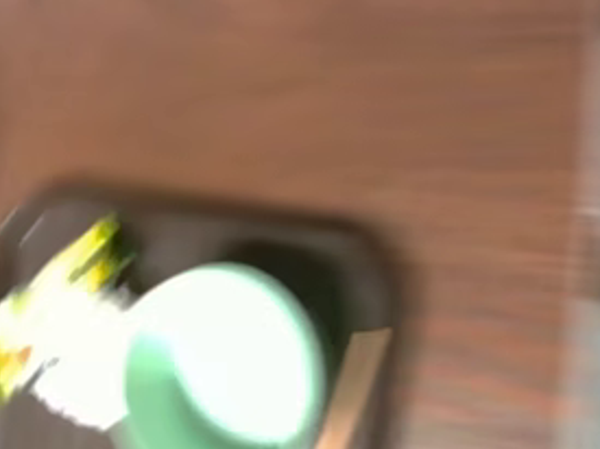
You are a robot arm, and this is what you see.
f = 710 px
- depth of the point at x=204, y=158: 446 mm
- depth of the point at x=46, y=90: 517 mm
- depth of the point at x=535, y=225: 349 mm
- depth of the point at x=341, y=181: 401 mm
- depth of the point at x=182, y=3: 472 mm
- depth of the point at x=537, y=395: 335 mm
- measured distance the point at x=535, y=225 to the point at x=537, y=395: 84 mm
